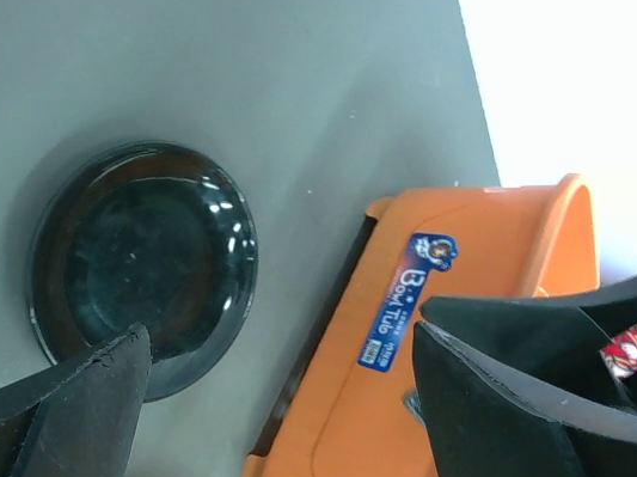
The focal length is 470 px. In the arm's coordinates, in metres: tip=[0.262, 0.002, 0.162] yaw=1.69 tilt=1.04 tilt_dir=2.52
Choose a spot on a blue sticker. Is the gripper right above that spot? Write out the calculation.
Blue sticker: pixel (430, 251)
Spot straight below the gripper: (81, 280)
Error right in the picture ≈ 0.233 m
Error up in the picture ≈ -0.003 m
Picture right, in the arm's axes = (cos(yaw), sin(yaw)) = (cos(1.69), sin(1.69)) = (-0.119, 0.993)
Picture up, in the arm's axes = (-sin(yaw), cos(yaw)) = (-0.993, -0.119)
Move = error right × picture right + error up × picture up = 0.233 × (-0.119, 0.993) + (-0.003) × (-0.993, -0.119) = (-0.025, 0.232) m
Target = tip + move = (0.262, 0.002) + (-0.025, 0.232) = (0.237, 0.234) m
Distance to move = √((-0.025)² + 0.232²) = 0.233 m
Lined up (within 0.02 m)? 0.233 ≥ 0.02, so no
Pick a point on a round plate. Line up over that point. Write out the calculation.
Round plate: pixel (146, 239)
Spot straight below the gripper: (81, 280)
Error right in the picture ≈ 0.040 m
Error up in the picture ≈ 0.017 m
Picture right, in the arm's axes = (cos(yaw), sin(yaw)) = (cos(1.69), sin(1.69)) = (-0.119, 0.993)
Picture up, in the arm's axes = (-sin(yaw), cos(yaw)) = (-0.993, -0.119)
Move = error right × picture right + error up × picture up = 0.040 × (-0.119, 0.993) + 0.017 × (-0.993, -0.119) = (-0.022, 0.038) m
Target = tip + move = (0.262, 0.002) + (-0.022, 0.038) = (0.240, 0.040) m
Distance to move = √((-0.022)² + 0.038²) = 0.044 m
Lined up already (within 0.02 m)? 0.044 ≥ 0.02, so no
